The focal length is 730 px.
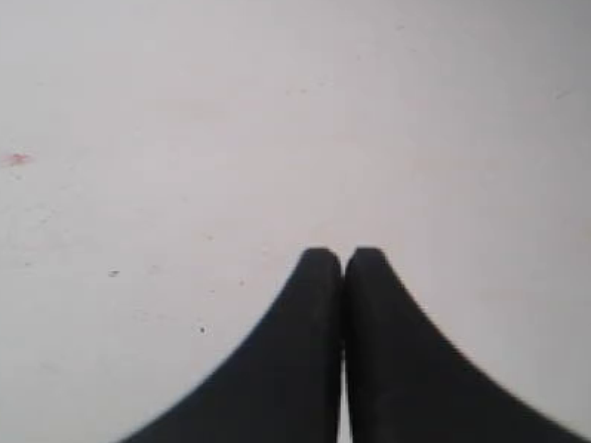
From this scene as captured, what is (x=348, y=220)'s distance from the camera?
0.394 metres

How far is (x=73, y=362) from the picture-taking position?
13.21 inches

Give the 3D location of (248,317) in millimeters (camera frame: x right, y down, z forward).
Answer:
(-22, 44, 348)

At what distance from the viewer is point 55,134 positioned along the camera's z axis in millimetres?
466

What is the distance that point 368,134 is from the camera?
454 mm

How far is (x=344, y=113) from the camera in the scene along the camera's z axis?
0.472 meters

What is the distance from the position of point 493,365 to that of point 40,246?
0.766 ft

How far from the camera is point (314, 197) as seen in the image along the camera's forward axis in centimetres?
41.0

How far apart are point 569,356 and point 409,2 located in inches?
14.22

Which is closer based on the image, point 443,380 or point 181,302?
point 443,380

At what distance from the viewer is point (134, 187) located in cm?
42.4

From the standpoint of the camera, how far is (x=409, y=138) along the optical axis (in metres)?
0.448

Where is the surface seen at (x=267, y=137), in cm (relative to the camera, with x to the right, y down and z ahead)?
(-1.8, -5.3, 45.6)

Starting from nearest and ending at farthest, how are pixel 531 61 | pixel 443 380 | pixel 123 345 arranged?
pixel 443 380 → pixel 123 345 → pixel 531 61

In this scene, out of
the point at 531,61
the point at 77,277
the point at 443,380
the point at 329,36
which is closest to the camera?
the point at 443,380

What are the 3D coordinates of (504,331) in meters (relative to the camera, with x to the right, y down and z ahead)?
(0.095, 0.049, 0.335)

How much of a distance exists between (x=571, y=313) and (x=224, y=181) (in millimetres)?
199

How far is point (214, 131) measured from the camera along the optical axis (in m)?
0.462

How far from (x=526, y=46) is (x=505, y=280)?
0.242m

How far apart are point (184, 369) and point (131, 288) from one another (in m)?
0.058

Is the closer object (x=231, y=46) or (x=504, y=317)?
(x=504, y=317)

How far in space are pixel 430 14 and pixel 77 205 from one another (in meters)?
0.321

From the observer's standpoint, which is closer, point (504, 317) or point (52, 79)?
point (504, 317)
